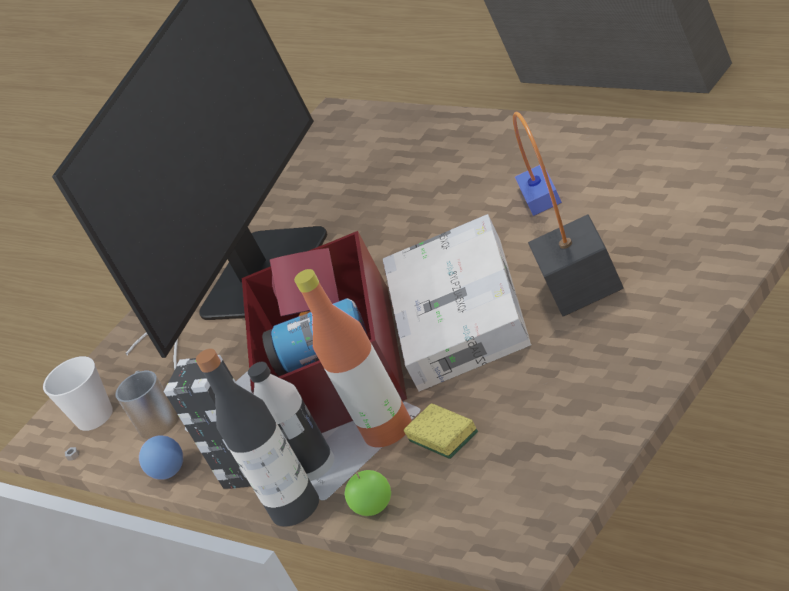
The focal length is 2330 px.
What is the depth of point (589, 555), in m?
4.01
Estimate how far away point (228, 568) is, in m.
2.69
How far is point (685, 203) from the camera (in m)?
3.56
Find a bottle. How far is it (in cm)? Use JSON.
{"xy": [354, 368], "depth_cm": 331.4}
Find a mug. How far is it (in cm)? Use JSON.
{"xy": [287, 274], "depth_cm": 351.7}
